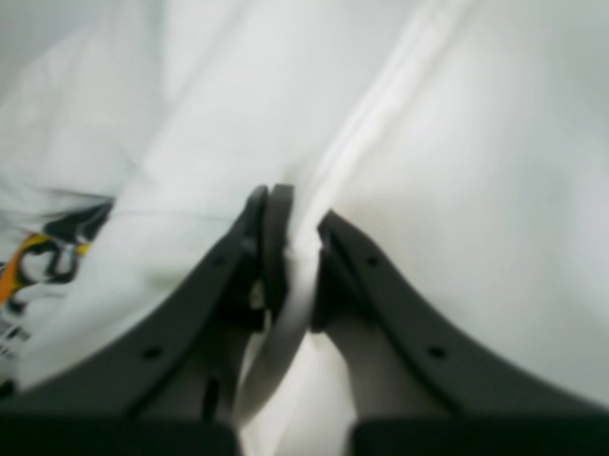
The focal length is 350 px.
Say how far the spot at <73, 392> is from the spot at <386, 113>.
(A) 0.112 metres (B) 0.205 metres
(A) 0.112 metres
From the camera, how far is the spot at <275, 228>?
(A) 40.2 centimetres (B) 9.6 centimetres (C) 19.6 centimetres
(B) 9.6 centimetres
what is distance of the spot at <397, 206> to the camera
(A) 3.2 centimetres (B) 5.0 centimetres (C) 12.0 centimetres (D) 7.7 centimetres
(C) 12.0 centimetres
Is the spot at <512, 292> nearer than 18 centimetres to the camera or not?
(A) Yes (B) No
(A) Yes
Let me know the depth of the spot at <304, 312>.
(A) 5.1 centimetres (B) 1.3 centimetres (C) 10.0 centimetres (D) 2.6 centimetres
(C) 10.0 centimetres
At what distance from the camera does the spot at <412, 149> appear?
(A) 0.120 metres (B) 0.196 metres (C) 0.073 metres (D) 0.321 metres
(A) 0.120 metres
